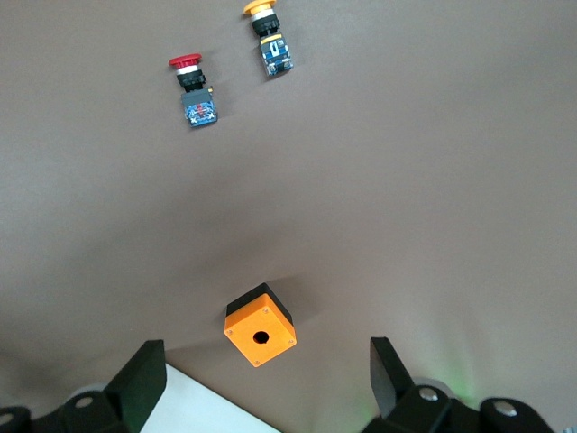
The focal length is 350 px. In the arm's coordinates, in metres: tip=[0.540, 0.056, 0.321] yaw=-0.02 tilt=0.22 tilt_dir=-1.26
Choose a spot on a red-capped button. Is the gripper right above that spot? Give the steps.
Red-capped button: at (181, 62)
Spot straight below the gripper: (261, 185)
Gap right in the image ~ -0.084 m
Gap up in the image ~ 0.149 m
Image right, in the arm's axes = (cos(yaw), sin(yaw)) = (cos(-0.02), sin(-0.02)) = (1.000, -0.020)
Image up, in the arm's axes = (-sin(yaw), cos(yaw)) = (0.020, 1.000)
Move = gap right * image right + gap up * image up = -0.084 * (1.000, -0.020) + 0.149 * (0.020, 1.000) = (-0.081, 0.151) m
Target = tip + move = (0.540, 0.056) + (-0.081, 0.151) = (0.459, 0.207) m
Length of the move = sqrt((-0.081)**2 + 0.151**2) = 0.171 m
Lined up (within 0.02 m)? 0.171 >= 0.02, so no
